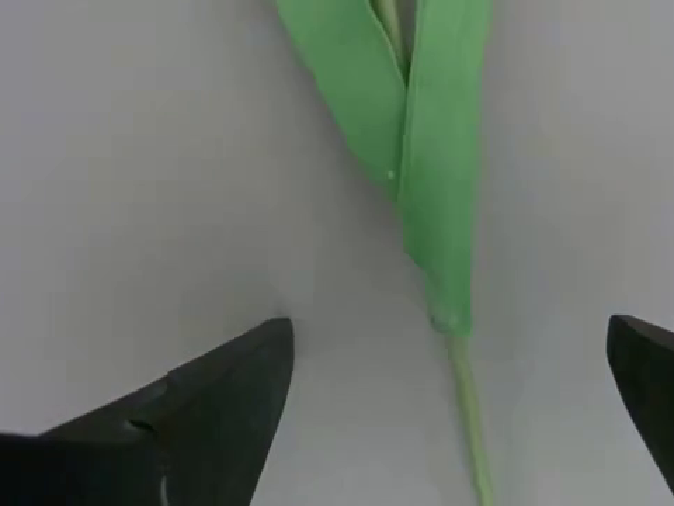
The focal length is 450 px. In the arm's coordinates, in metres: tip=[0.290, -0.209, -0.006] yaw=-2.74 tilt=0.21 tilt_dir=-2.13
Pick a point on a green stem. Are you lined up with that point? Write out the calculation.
Green stem: at (466, 391)
Spot straight below the gripper: (449, 332)
Gap right in the picture ≈ 0.004 m
Gap up in the picture ≈ -0.015 m
Picture right, in the arm's axes = (cos(yaw), sin(yaw)) = (cos(-2.74), sin(-2.74)) = (-0.920, -0.391)
Picture up, in the arm's axes = (-sin(yaw), cos(yaw)) = (0.391, -0.920)
Move = gap right * picture right + gap up * picture up = 0.004 * (-0.920, -0.391) + (-0.015) * (0.391, -0.920) = (-0.010, 0.012) m
Goal = tip + move = (0.290, -0.209) + (-0.010, 0.012) = (0.280, -0.197) m
Distance to move = sqrt((-0.010)^2 + 0.012^2) = 0.016 m
Lined up (within 0.02 m)? 0.016 < 0.02, so yes
